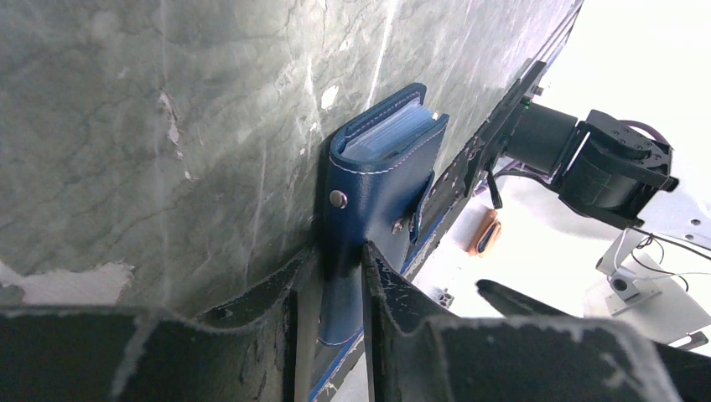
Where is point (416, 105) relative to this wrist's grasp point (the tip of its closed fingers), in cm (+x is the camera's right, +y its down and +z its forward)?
(3.3, -6.0, 0.7)

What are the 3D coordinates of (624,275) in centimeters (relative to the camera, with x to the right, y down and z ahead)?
(55.6, 15.0, 73.7)

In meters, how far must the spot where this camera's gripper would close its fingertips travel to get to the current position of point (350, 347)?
0.143

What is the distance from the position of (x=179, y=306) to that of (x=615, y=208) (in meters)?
0.380

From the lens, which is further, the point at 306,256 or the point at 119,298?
the point at 306,256

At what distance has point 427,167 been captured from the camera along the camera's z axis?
0.164 metres

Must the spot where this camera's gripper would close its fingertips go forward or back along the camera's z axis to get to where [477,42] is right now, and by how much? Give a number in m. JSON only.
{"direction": "forward", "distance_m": 0.059}

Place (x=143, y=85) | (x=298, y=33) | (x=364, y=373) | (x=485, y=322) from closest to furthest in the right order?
(x=485, y=322), (x=143, y=85), (x=298, y=33), (x=364, y=373)

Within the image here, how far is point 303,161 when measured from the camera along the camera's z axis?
0.116m

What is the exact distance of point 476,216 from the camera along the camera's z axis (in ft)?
2.195

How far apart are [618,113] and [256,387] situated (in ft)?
2.377

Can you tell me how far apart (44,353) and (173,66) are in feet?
0.172

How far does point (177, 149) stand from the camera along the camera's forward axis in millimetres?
75

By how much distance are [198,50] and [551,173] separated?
0.383 metres

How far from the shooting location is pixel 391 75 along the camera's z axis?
0.140m

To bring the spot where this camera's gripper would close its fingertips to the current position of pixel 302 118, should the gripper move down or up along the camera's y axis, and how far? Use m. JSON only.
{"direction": "up", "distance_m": 0.042}

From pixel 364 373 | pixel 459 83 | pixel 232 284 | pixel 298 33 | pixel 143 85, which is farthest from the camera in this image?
pixel 364 373

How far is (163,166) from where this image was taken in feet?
0.244

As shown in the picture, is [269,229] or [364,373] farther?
[364,373]

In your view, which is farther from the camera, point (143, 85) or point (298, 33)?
point (298, 33)

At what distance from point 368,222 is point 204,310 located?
0.061m

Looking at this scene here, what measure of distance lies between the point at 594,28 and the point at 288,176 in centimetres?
63.7

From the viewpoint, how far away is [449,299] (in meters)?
0.766

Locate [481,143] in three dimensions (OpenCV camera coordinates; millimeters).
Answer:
(117, -55, 332)

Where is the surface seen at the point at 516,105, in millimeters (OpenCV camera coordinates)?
(167, -102, 372)

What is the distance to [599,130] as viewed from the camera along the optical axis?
0.335m

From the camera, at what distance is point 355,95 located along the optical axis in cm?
12.4
